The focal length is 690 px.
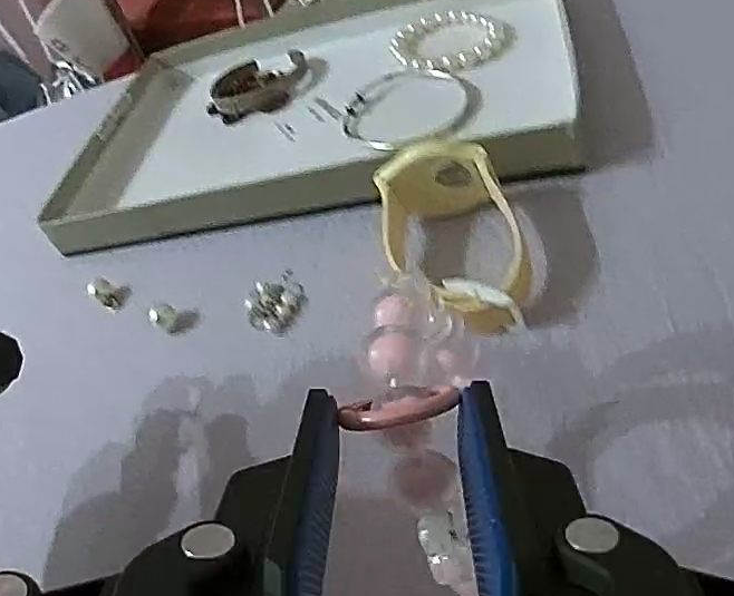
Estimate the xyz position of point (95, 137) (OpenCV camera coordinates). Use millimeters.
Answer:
(-177, -101, 413)

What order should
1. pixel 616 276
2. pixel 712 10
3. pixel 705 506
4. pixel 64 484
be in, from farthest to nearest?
pixel 712 10 > pixel 64 484 > pixel 616 276 > pixel 705 506

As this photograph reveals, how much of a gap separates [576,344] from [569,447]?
0.040 metres

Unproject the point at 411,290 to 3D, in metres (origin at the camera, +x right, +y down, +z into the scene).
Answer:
(0.010, -0.002, 0.163)

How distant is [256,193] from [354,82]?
0.123 m

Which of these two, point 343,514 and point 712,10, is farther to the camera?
point 712,10

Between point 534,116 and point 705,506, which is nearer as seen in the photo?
point 705,506

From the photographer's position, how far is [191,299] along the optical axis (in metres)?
0.314

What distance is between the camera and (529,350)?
23.3 centimetres

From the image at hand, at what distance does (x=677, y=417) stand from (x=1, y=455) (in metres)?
0.284

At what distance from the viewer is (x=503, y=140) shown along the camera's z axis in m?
0.271

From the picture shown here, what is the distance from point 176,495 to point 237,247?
0.130m

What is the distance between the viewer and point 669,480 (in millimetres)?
184

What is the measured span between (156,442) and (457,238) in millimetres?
148

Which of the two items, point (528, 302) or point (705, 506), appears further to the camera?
point (528, 302)

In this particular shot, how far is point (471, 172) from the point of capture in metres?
0.264

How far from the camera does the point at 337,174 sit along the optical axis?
0.976ft

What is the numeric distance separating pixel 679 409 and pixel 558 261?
0.079 m

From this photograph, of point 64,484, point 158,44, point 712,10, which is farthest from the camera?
point 158,44

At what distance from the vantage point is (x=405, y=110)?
357 millimetres

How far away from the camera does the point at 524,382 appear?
225 millimetres

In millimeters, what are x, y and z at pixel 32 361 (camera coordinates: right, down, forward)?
(-172, 35, 325)

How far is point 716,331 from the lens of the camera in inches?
8.26
